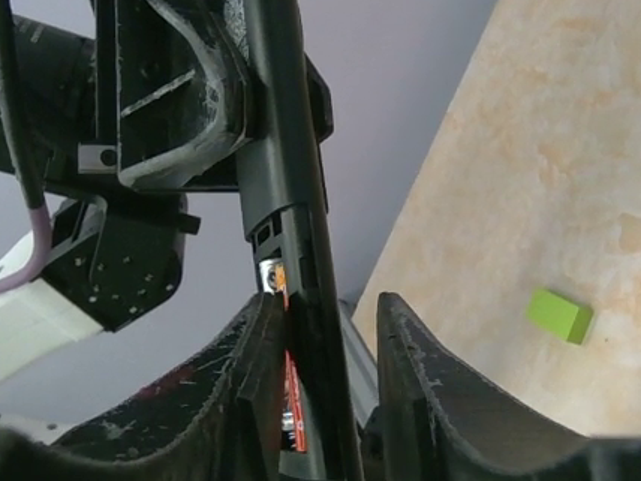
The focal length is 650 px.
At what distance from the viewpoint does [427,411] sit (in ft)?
0.27

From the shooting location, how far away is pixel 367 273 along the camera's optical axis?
2.704 feet

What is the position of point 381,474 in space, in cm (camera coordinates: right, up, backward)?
(5.0, -18.9, -53.1)

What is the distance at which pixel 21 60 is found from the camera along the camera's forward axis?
281mm

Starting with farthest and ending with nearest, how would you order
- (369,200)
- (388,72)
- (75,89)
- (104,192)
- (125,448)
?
(369,200)
(388,72)
(104,192)
(75,89)
(125,448)

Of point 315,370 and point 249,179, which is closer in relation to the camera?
point 315,370

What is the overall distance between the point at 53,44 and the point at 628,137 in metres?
0.37

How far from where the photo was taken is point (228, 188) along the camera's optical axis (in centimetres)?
23.6

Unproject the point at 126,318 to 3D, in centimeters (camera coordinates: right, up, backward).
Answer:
(-10.4, -4.2, -35.4)

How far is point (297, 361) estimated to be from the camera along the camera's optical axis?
0.14 metres

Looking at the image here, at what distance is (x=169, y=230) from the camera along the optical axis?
0.32 m

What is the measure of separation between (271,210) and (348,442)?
0.176 feet

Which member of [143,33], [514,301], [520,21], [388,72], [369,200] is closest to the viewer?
[143,33]

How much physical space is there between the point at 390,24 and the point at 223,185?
541 mm

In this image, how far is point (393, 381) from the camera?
4.07 inches

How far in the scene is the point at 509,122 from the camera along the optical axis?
585mm

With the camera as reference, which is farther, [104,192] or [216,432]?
[104,192]

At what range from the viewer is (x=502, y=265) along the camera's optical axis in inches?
21.19

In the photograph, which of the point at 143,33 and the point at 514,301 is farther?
the point at 514,301

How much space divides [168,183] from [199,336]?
0.62 meters

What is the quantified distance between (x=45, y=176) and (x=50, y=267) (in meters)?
0.05

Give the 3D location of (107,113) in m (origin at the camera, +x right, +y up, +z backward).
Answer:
(-0.074, 0.045, -0.227)

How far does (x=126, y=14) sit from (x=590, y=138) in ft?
1.25
